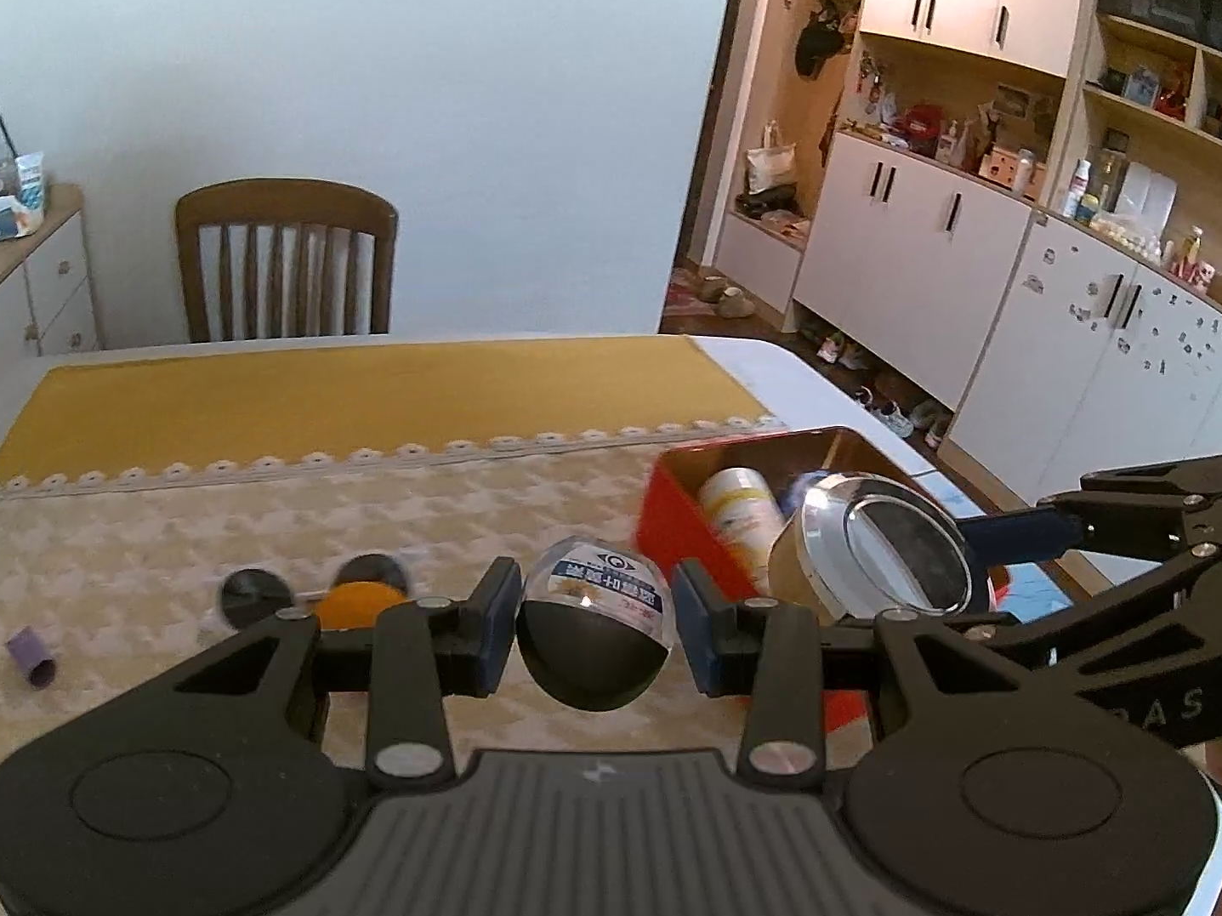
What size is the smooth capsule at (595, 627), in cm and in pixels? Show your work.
Physical size ≈ 3.6 cm
Endpoints: (522, 604), (669, 651)
Size in the image = √((669 − 522)² + (651 − 604)²) = 154 px
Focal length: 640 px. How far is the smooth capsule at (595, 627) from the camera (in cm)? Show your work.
Depth = focal length × physical size ÷ size in the image = 640 × 3.6 ÷ 154 = 15.0 cm
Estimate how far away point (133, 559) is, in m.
0.30
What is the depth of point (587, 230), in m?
1.33
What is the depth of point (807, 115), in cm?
279.1
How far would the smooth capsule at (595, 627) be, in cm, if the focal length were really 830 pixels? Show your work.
Depth = focal length × physical size ÷ size in the image = 830 × 3.6 ÷ 154 = 19.4 cm
